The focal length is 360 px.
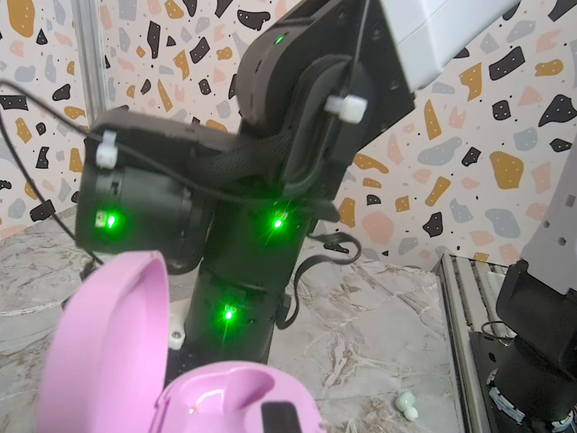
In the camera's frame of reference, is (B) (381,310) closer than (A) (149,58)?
Yes

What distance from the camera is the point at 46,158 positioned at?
2.153 feet

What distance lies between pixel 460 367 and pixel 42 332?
0.502 metres

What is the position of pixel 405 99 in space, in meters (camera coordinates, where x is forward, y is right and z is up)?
(0.178, 0.050, 0.048)

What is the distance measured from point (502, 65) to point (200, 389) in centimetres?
65.5

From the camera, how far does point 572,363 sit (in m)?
0.322

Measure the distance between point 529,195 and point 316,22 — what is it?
0.606 meters

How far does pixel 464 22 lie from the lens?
18.2cm

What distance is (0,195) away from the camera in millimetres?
572

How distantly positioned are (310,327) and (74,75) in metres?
0.654

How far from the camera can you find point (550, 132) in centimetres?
60.9

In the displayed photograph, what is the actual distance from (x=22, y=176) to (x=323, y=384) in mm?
628

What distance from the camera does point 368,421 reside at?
1.147 ft

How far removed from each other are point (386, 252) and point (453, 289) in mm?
154

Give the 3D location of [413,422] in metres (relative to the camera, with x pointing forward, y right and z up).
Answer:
(0.359, 0.120, -0.190)

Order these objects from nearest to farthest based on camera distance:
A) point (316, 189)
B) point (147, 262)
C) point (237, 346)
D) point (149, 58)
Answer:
point (147, 262), point (316, 189), point (237, 346), point (149, 58)

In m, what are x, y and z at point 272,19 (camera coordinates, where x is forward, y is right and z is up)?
(0.649, -0.035, 0.310)

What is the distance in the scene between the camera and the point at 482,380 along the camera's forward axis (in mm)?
410

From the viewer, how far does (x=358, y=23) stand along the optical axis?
15.7 cm

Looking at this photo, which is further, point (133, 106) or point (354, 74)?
point (133, 106)

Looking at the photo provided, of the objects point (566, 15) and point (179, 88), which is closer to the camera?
point (566, 15)

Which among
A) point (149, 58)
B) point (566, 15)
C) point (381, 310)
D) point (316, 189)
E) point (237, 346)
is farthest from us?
point (149, 58)

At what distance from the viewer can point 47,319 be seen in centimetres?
40.1
